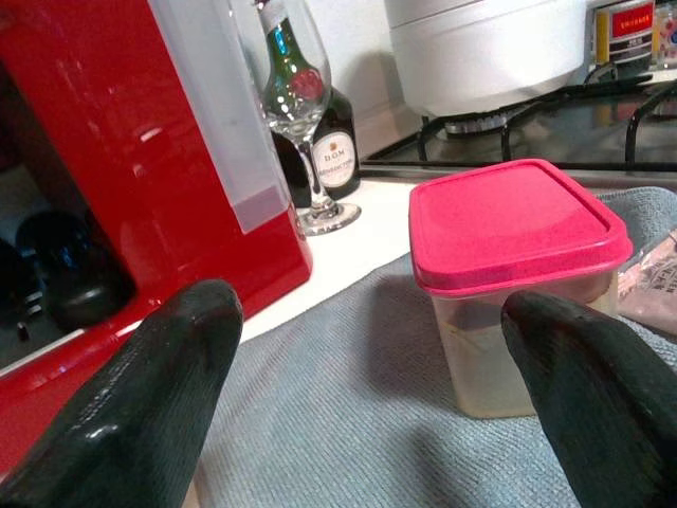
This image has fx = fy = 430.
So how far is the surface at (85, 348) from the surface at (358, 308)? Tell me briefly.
About 0.145 metres, straight-line.
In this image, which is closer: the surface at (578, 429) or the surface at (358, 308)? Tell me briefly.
The surface at (578, 429), by the look of it.
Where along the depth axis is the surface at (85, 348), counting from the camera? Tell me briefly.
Estimated at 0.222 metres.
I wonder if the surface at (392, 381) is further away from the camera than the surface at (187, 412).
Yes.
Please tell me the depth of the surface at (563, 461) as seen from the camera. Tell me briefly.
Roughly 0.079 metres from the viewpoint.
